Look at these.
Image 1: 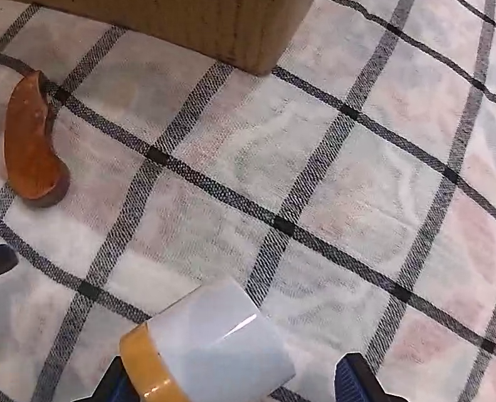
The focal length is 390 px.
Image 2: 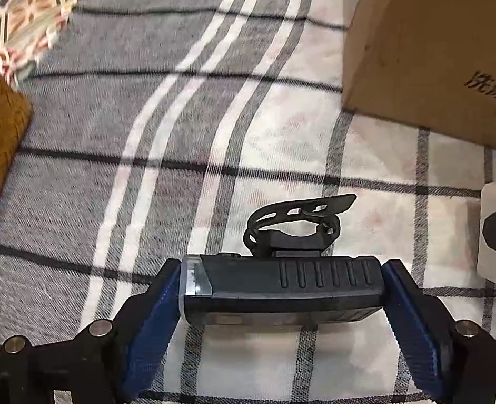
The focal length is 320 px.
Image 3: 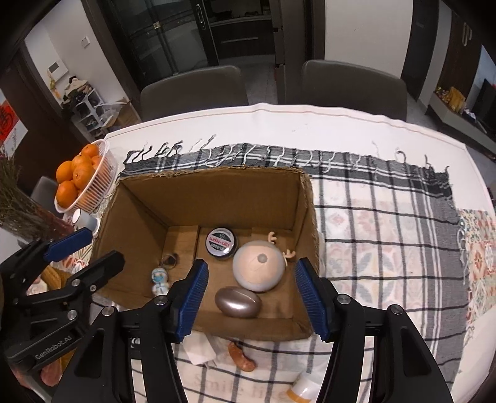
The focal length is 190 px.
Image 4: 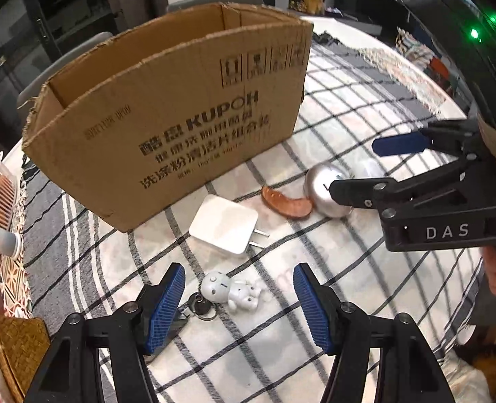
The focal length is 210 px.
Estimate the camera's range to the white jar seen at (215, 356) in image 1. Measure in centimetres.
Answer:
9.4 cm.
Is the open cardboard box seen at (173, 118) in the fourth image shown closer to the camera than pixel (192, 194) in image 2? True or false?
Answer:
True.
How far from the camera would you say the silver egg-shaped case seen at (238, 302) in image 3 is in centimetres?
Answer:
22.9 cm.
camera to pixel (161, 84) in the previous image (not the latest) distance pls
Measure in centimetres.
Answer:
45.7 cm.
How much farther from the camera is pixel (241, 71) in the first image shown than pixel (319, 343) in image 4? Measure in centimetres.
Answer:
8.6 cm.
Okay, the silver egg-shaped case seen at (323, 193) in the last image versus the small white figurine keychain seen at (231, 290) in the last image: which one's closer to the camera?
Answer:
The small white figurine keychain.
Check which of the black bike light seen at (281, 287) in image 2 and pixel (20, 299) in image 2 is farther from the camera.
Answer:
Pixel (20, 299) in image 2.
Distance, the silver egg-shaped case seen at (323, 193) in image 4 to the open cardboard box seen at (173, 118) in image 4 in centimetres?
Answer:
14.9 cm.
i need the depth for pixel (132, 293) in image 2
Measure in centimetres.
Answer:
14.7 cm.
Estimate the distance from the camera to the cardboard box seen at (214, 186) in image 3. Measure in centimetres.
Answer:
20.6 cm.
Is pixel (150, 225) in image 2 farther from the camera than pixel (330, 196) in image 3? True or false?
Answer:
False.
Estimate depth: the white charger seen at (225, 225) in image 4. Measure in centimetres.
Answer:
18.4 cm.
